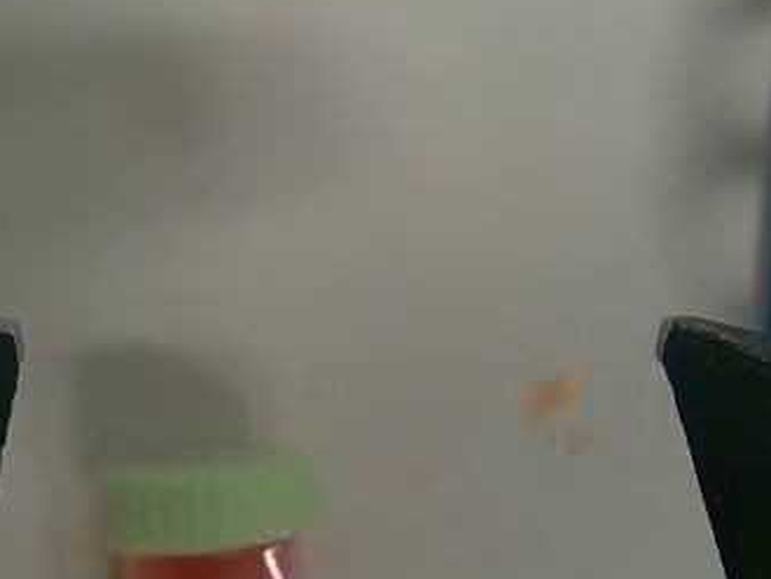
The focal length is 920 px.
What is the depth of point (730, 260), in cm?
19.3
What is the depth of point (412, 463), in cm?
16.7
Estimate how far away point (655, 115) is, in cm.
19.2
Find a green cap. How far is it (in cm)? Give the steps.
Pixel: (234, 503)
Opposite edges: (209, 462), (218, 548)
Size in pixels = sqrt((218 - 209)**2 + (548 - 462)**2) = 86 px
Real size ~ 1.3 cm
Distance from the camera = focal length * real size / size in pixels = 920 * 1.3 / 86 = 13.9 cm
